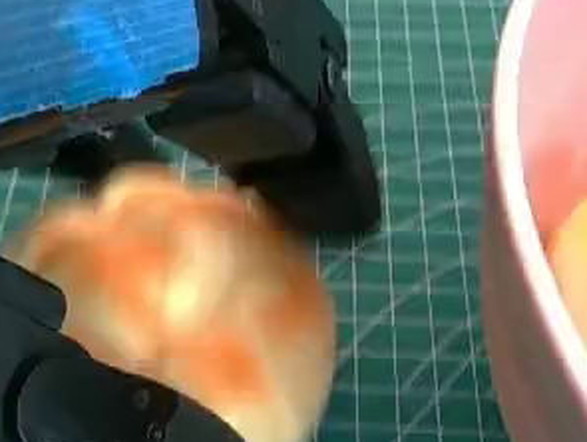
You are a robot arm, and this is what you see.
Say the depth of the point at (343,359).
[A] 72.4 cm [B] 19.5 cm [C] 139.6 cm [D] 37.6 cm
[B]

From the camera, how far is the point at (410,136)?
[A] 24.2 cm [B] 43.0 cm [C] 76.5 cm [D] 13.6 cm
[A]

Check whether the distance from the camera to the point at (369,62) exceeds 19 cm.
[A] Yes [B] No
[A]

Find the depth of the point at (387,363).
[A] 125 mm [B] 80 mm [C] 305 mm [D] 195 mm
[D]

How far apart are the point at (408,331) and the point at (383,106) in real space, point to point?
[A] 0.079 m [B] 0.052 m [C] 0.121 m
[A]

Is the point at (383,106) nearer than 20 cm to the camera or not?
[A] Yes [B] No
[B]

